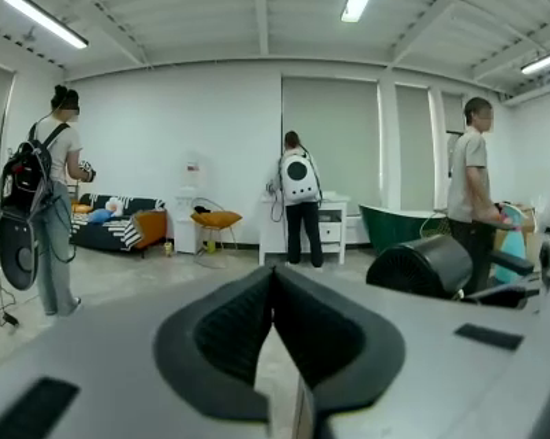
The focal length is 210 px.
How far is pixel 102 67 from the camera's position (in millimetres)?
2096

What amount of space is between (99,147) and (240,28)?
2.766 m

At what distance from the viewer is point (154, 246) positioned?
262.1 cm

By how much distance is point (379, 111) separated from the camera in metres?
2.588

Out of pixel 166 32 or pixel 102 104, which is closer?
pixel 166 32

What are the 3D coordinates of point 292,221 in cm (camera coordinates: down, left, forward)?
(2.4, -18.1, 212.9)

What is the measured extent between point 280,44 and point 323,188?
2.080 meters

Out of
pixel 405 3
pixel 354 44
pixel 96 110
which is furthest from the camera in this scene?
pixel 96 110

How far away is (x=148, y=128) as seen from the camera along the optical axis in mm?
2459

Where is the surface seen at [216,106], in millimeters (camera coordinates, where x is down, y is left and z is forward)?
(-1504, 810, 2436)

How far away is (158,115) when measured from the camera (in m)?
2.428

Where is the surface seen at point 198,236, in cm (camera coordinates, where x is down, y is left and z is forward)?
(23.7, 95.2, 253.9)

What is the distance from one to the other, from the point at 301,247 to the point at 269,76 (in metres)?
2.281

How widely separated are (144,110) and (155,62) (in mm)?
736

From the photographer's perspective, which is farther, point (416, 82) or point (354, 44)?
point (416, 82)

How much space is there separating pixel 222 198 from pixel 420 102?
3.401 meters

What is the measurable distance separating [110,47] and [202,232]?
3.025 metres

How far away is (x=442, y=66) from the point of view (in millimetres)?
2137

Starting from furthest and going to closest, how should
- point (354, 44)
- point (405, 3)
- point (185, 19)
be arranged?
point (354, 44) > point (185, 19) > point (405, 3)

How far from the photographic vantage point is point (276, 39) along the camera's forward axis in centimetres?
200.0

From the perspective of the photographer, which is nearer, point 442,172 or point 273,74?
point 273,74

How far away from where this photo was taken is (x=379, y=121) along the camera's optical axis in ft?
8.603

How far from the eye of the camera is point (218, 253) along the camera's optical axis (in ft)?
8.671
